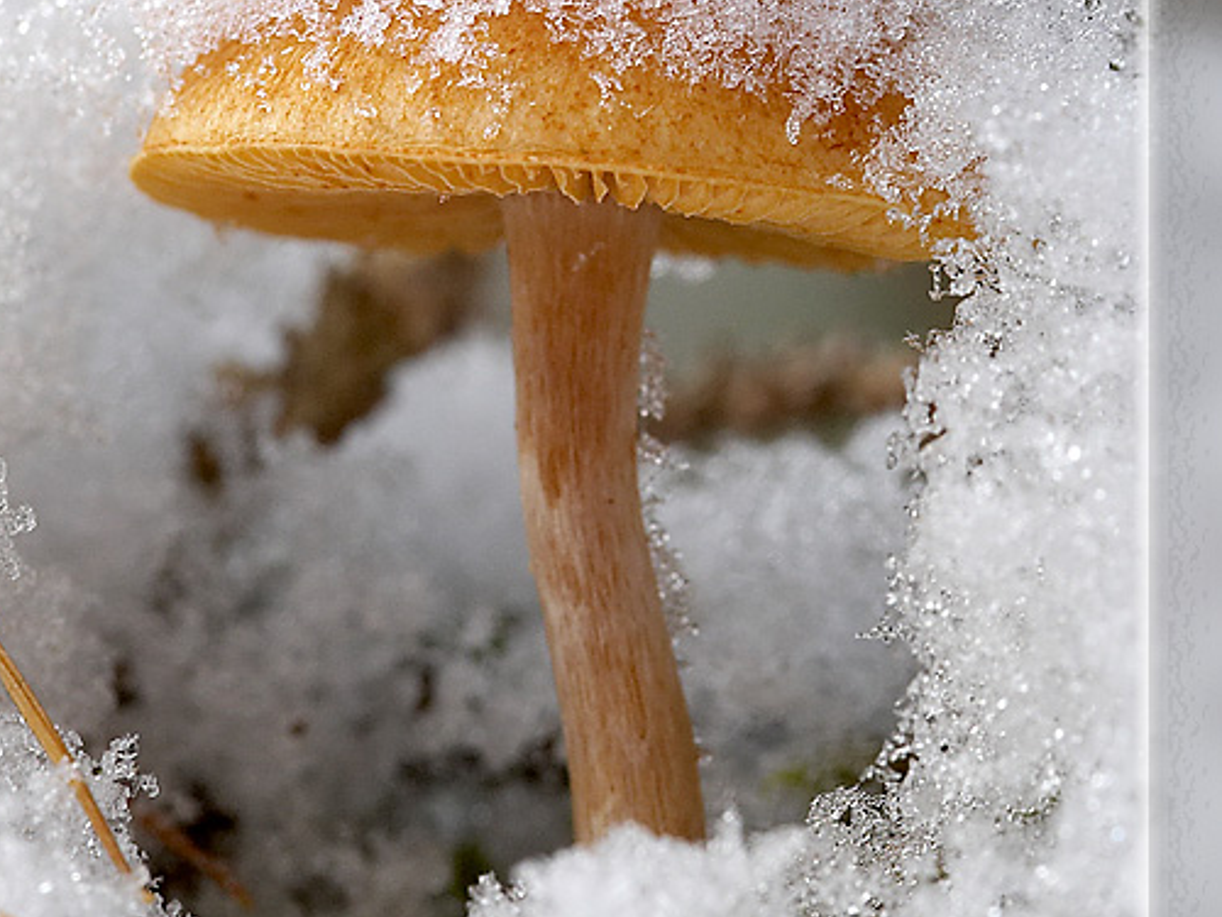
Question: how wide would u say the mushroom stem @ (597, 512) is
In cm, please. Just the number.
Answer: 0.6

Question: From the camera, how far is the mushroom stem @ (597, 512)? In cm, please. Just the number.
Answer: 11.4

